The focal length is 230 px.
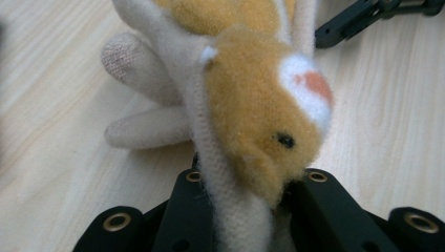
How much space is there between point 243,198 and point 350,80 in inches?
5.70

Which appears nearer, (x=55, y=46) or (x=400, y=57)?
(x=55, y=46)

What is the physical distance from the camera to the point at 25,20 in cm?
16.1

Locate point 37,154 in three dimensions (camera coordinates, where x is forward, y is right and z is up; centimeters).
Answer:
(12.9, -10.6, -1.7)

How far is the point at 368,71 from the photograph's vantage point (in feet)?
0.568

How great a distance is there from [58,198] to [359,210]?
0.141 m

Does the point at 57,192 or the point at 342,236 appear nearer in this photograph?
the point at 342,236

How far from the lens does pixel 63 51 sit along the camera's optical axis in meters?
0.155

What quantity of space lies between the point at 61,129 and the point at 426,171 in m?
0.233

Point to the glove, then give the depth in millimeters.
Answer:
[252,105], 65 millimeters

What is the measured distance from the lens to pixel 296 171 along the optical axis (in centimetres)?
7.2

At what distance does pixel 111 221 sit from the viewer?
62 mm

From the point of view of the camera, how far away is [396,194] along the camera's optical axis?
0.462ft

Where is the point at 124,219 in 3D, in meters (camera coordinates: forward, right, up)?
(0.063, -0.027, -0.026)

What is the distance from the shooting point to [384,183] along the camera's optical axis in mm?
143

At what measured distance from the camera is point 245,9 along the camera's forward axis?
0.081 meters

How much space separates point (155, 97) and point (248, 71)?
47 mm

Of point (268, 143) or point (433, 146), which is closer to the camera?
point (268, 143)
